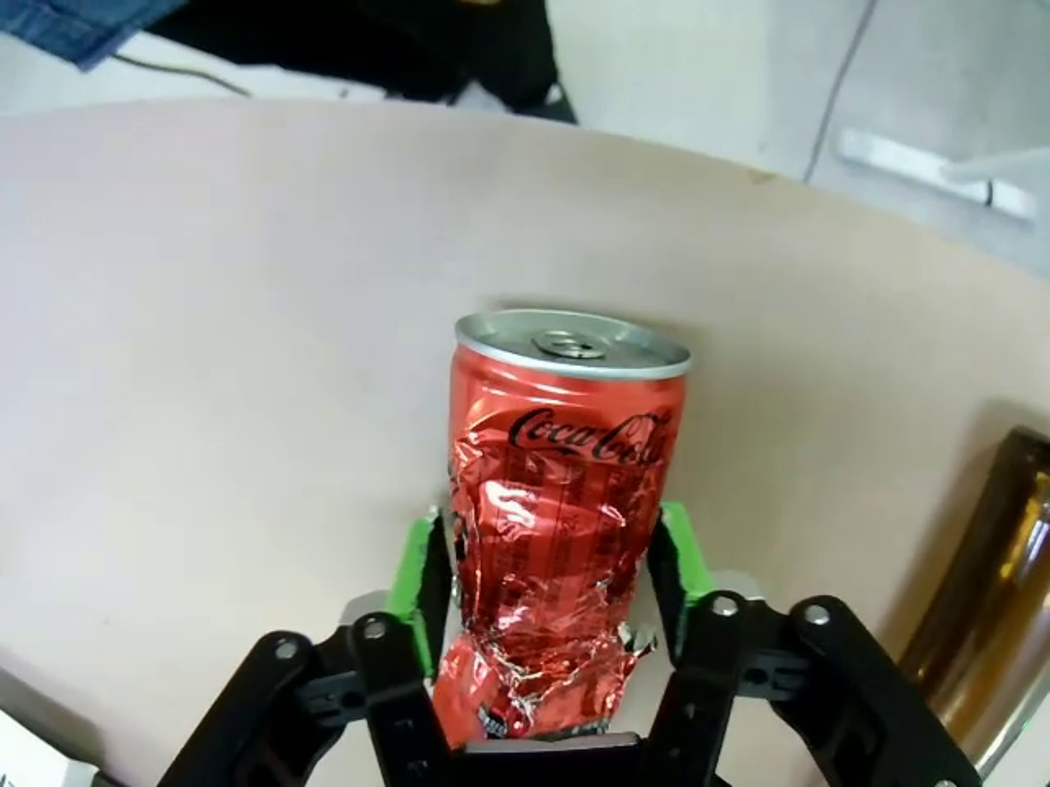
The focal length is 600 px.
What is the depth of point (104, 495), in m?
0.182
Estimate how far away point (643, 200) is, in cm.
14.2
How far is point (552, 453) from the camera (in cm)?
11.1
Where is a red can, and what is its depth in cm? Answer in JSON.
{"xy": [566, 397], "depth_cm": 10.7}
